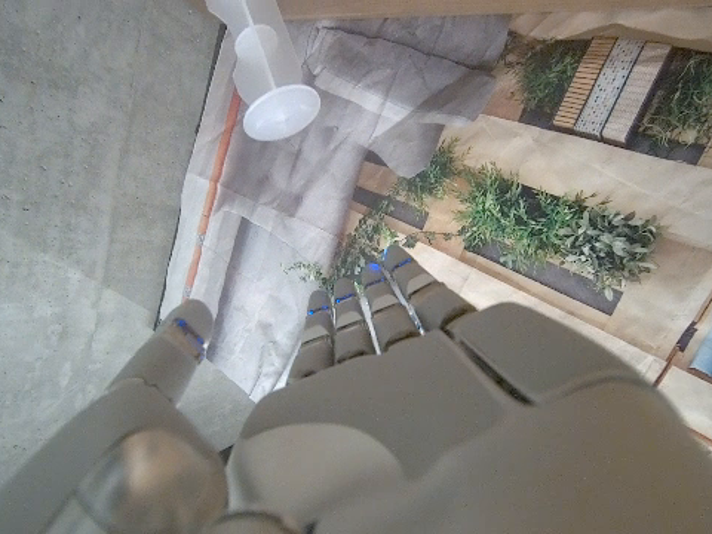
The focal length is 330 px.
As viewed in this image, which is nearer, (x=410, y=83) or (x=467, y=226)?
(x=467, y=226)

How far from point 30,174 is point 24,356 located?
428 millimetres

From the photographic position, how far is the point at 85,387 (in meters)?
0.95

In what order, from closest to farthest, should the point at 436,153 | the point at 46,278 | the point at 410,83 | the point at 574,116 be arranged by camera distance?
1. the point at 574,116
2. the point at 436,153
3. the point at 410,83
4. the point at 46,278

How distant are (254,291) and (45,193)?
52.4 cm

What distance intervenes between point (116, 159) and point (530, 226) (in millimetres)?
969

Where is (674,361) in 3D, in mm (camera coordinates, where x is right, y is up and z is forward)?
(375, -103, 409)

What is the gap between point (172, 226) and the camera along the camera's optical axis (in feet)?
3.36

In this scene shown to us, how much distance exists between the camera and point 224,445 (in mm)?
1566

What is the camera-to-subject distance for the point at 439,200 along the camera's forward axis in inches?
22.15

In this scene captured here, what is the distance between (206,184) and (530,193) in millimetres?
813

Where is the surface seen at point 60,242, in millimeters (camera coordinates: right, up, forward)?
(-743, 56, 798)

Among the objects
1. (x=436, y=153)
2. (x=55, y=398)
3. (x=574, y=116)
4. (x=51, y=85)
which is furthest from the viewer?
(x=55, y=398)

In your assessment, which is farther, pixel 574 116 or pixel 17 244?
pixel 17 244

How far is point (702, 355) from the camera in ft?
1.30

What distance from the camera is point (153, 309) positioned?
1060 mm

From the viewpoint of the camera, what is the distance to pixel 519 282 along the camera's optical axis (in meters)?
0.50

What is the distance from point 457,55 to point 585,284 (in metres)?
0.40

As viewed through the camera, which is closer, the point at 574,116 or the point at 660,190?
the point at 660,190

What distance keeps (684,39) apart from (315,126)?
0.57 metres

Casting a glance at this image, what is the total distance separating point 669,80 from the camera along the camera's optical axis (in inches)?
17.01

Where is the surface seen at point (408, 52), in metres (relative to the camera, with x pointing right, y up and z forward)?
(0.096, 0.367, 0.632)

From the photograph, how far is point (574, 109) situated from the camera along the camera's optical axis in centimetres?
47.7
